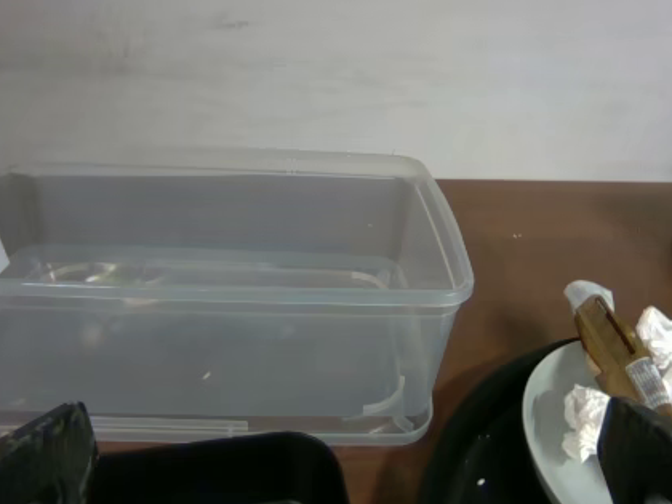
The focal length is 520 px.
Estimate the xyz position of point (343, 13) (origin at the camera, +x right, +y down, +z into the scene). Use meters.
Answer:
(0.008, -0.247, 0.534)

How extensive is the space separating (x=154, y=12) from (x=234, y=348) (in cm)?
40.0

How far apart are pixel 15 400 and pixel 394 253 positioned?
0.929ft

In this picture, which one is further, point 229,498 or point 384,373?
point 384,373

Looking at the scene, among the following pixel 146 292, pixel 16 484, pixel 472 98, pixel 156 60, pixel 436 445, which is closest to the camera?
pixel 16 484

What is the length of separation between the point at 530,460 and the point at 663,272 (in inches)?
12.06

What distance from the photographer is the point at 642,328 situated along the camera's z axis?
31.3 cm

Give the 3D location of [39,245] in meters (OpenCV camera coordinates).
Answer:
(-0.247, -0.006, 0.438)

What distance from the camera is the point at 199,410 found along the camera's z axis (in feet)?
0.986

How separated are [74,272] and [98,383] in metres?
0.168

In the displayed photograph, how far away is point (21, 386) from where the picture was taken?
0.290 meters

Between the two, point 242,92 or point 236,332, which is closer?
point 236,332

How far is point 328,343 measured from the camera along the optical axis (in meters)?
0.268

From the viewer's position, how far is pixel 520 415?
317 mm

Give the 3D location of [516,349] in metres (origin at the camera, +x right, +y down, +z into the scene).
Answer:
(0.132, 0.071, 0.377)

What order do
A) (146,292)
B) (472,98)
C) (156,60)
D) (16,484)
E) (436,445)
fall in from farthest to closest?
(472,98), (156,60), (436,445), (146,292), (16,484)

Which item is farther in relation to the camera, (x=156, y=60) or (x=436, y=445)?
(x=156, y=60)

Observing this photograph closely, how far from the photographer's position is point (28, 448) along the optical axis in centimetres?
7.8

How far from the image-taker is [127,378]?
0.285 meters

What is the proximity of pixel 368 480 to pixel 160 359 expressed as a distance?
0.421 ft

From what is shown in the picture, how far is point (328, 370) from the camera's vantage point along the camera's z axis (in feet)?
0.928

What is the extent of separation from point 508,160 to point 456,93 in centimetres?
11.3

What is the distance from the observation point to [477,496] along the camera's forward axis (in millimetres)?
270
